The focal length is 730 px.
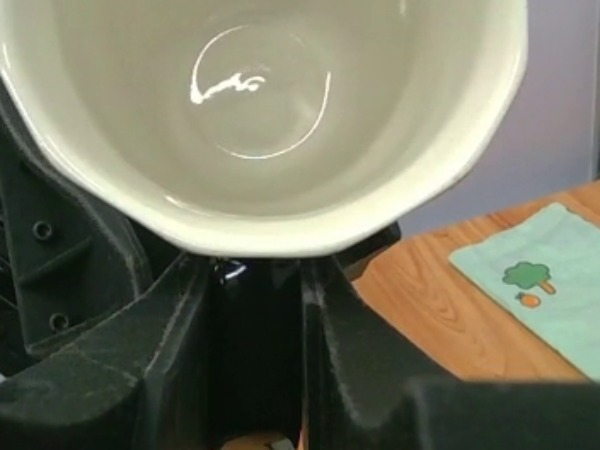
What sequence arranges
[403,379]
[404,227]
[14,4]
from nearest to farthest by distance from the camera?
[403,379] → [14,4] → [404,227]

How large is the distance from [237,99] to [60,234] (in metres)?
0.10

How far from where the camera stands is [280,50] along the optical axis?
0.14m

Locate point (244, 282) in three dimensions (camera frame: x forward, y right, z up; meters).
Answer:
(0.124, -0.009, -0.009)

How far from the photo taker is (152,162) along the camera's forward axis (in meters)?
0.13

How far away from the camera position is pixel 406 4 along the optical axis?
0.13 meters

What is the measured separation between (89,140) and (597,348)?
2.147ft

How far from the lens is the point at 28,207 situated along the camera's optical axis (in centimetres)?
22.8

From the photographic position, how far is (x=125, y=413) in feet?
0.22

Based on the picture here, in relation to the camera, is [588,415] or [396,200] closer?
[588,415]

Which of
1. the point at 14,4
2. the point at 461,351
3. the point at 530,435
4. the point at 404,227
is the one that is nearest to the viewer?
the point at 530,435

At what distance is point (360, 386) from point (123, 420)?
24mm

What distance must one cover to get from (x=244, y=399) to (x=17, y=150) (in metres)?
0.14

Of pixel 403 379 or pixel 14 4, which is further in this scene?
pixel 14 4

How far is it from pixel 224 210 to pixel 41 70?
0.117ft

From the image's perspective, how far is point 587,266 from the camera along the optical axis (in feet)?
2.53

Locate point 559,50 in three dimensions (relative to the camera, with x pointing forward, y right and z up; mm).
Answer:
(874, 314, 212)

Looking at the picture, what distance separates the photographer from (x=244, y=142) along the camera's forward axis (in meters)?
0.14

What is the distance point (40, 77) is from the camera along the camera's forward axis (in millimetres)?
107

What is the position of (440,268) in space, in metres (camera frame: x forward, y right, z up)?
(0.822, 0.155, -0.046)

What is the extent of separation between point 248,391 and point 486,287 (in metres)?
0.69

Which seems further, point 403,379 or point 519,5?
point 519,5

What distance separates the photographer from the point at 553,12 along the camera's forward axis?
848 mm
